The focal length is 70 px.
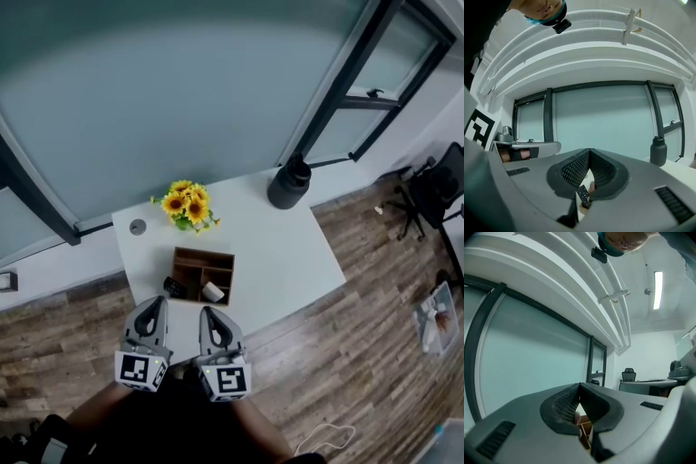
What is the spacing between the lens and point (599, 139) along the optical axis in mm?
856

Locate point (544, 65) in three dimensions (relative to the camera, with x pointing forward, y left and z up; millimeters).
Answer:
(819, 527, 714)

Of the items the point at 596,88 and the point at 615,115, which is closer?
the point at 615,115

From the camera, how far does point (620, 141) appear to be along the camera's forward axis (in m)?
0.790

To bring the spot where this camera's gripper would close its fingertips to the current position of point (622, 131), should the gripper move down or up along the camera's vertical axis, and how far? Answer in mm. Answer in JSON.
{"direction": "down", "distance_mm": 159}

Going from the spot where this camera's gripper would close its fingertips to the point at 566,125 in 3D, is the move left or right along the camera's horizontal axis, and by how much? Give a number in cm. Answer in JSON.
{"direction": "left", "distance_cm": 20.2}

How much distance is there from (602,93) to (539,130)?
3.719ft

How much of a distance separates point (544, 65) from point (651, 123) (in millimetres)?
1823

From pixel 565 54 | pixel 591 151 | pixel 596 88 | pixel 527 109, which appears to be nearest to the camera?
pixel 591 151

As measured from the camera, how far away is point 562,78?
843mm

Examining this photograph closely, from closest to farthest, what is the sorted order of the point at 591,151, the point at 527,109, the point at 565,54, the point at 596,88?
the point at 591,151, the point at 565,54, the point at 596,88, the point at 527,109

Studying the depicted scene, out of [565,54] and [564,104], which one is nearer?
[565,54]

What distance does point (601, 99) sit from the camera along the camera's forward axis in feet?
3.070

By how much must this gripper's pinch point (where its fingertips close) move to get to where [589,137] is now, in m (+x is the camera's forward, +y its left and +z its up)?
(0.781, -0.116, -0.238)

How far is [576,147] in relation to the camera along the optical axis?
905 millimetres

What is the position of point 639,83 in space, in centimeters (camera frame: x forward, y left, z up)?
(80.0, -95.4, 54.0)

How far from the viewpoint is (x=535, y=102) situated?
1.142 metres

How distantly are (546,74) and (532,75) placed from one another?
1.028ft

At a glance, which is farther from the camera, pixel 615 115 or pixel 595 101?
pixel 595 101

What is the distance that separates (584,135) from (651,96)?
1226 mm

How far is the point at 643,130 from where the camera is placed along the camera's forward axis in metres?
0.732

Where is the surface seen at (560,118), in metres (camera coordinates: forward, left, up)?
(1.018, 0.287, -0.044)

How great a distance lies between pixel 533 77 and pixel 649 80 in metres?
1.811

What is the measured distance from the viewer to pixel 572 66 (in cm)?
72.4

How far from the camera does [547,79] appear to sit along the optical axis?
0.835 metres

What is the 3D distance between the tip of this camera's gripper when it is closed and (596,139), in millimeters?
828

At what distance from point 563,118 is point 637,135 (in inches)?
43.25
